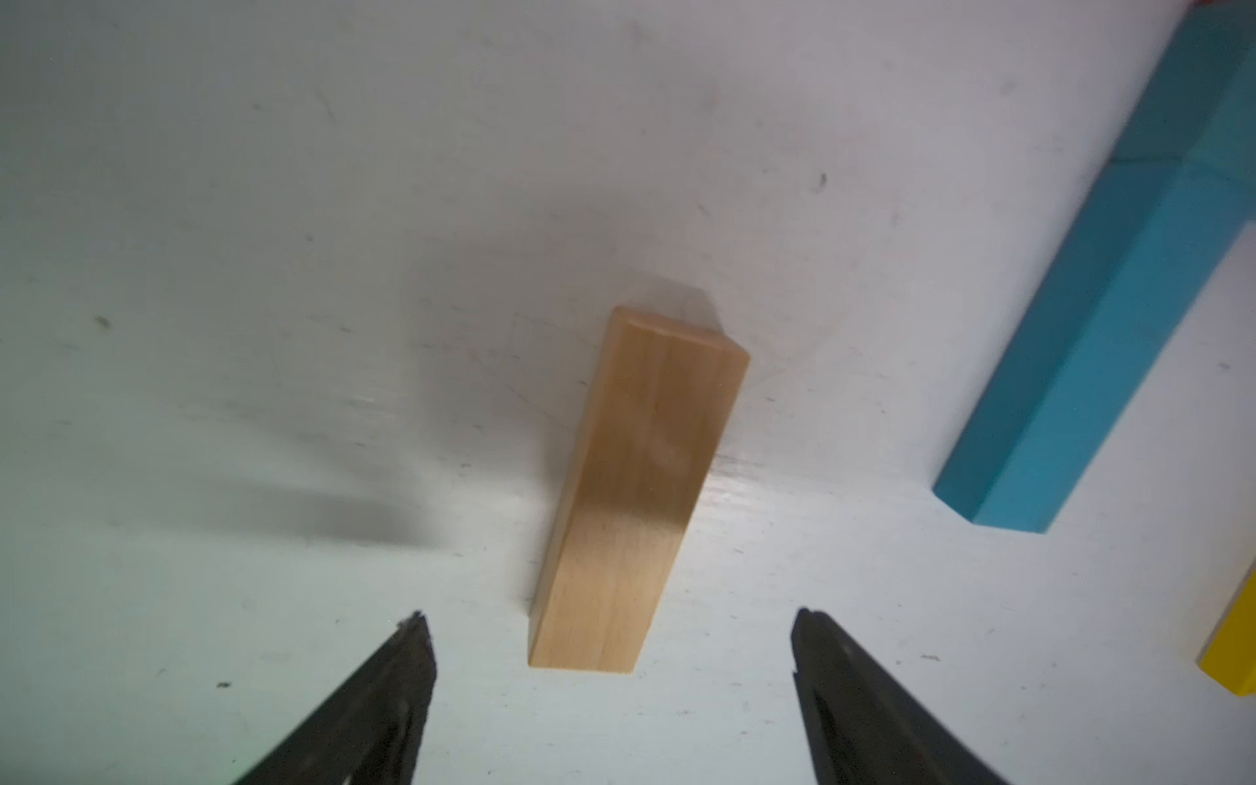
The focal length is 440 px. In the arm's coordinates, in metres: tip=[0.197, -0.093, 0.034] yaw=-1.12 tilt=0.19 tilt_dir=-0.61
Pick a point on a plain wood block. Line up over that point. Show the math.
Plain wood block: at (639, 488)
Where the gripper would land: (611, 576)
Offset right in the image ≈ 0.006 m
Offset up in the image ≈ 0.024 m
Image right, in the arm's axes = (cos(yaw), sin(yaw)) = (cos(-1.12), sin(-1.12)) = (0.436, -0.900)
Image up, in the arm's axes = (-sin(yaw), cos(yaw)) = (0.900, 0.436)
Move = offset right × image right + offset up × image up = 0.006 × (0.436, -0.900) + 0.024 × (0.900, 0.436) = (0.024, 0.005) m
Target = tip + move = (0.197, -0.093) + (0.024, 0.005) = (0.221, -0.088) m
Length of the move = √(0.024² + 0.005²) = 0.025 m
Lined up before the move (within 0.02 m)? 0.025 ≥ 0.02, so no
